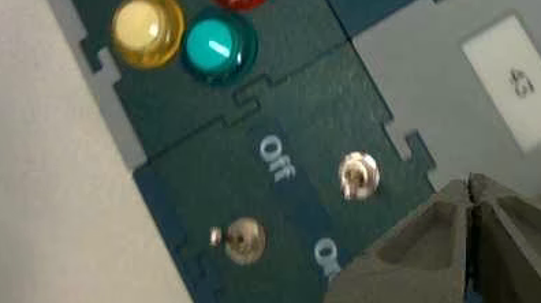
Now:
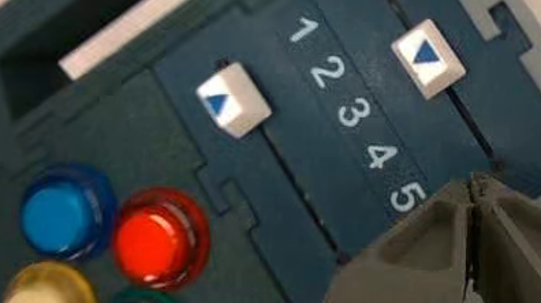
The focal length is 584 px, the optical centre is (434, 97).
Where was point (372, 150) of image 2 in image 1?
out of view
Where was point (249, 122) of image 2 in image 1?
out of view
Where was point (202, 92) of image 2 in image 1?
out of view
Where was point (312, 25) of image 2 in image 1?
out of view
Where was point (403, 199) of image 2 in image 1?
out of view
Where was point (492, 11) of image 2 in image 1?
out of view
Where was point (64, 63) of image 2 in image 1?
out of view
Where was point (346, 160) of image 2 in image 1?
out of view
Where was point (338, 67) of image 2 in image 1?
out of view
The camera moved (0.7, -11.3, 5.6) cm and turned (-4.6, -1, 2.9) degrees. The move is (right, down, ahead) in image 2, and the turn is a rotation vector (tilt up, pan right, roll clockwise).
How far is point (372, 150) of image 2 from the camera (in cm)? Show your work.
Match in image 1: out of view, so can't triangulate
Depth by eye ≈ 17.3 cm
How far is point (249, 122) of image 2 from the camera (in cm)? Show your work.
Match in image 1: out of view, so can't triangulate
Depth by eye ≈ 17.0 cm
